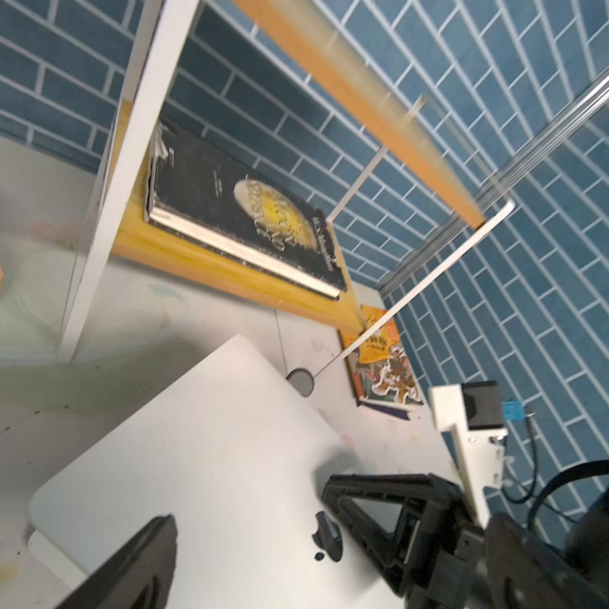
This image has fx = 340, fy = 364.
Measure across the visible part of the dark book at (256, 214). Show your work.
Real size: about 22.4 cm
Opposite edges: (149, 168), (336, 249)
Size in pixels = sqrt((336 - 149)^2 + (249 - 168)^2) = 204 px
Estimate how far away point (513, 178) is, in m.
0.768
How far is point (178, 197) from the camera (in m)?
0.285
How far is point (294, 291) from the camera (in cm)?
36.3
